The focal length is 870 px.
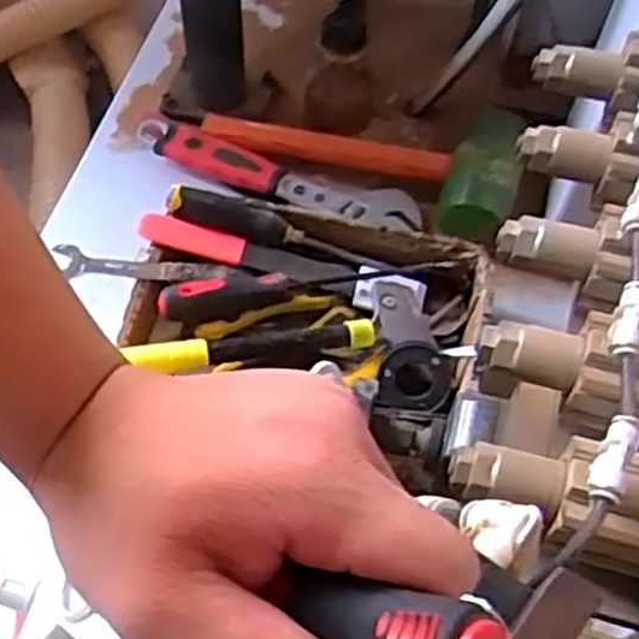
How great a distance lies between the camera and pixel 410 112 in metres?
0.93

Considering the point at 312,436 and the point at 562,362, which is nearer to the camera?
the point at 312,436

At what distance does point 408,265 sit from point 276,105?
0.896 ft

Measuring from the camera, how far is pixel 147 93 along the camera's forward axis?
0.95 metres

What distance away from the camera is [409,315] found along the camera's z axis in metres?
0.76

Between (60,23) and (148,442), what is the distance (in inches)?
65.48

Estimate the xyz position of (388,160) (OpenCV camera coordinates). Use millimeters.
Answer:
(63, -151, 837)

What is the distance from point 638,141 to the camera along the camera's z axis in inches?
20.35

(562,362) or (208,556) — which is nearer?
(208,556)

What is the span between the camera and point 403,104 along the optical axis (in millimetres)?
926

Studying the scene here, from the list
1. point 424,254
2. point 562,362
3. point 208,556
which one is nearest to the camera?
point 208,556

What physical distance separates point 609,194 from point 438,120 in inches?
17.77

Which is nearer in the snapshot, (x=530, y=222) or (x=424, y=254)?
(x=530, y=222)

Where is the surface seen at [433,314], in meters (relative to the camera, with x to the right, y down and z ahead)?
(0.100, -0.005, 0.794)

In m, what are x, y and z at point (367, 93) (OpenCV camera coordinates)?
(0.046, -0.227, 0.880)

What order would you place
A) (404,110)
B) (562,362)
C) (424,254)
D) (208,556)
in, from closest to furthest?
1. (208,556)
2. (562,362)
3. (424,254)
4. (404,110)

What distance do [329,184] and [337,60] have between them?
125mm

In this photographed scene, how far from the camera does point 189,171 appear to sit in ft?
2.86

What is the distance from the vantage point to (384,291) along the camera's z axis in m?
0.75

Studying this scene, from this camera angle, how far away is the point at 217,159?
2.811ft

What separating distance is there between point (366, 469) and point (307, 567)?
1.19 inches

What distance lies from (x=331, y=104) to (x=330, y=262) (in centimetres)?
21.6

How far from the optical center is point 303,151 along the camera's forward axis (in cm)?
86.2
